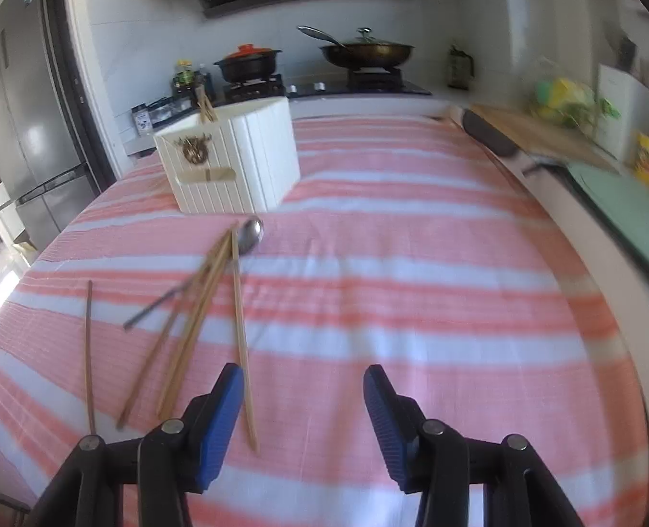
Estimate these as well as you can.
In terms of distance from the camera, does the chopsticks at (196, 323) exceed pixel (447, 452)? Answer "can't see it" if you can't see it.
Answer:
yes
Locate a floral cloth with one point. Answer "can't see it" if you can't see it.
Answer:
can't see it
How much farther from the camera is pixel (323, 101) than pixel (269, 379)? Reply in plain English.
Answer:
Just about 51.5 cm.
